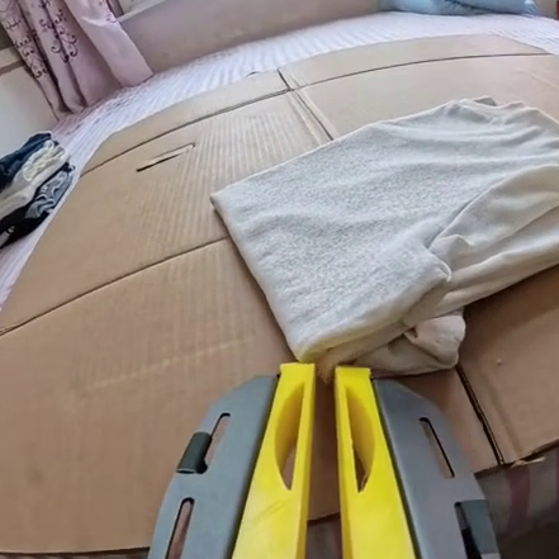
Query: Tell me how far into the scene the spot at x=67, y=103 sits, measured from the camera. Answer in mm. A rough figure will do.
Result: It's roughly 2148 mm from the lens.
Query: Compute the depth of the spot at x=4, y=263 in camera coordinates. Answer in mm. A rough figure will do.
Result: Maybe 696 mm.
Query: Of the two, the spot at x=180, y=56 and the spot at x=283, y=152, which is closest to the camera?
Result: Pretty sure it's the spot at x=283, y=152.
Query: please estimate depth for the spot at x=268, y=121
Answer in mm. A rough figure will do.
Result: Close to 728 mm.
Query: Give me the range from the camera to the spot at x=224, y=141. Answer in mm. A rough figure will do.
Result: It's 703 mm away.
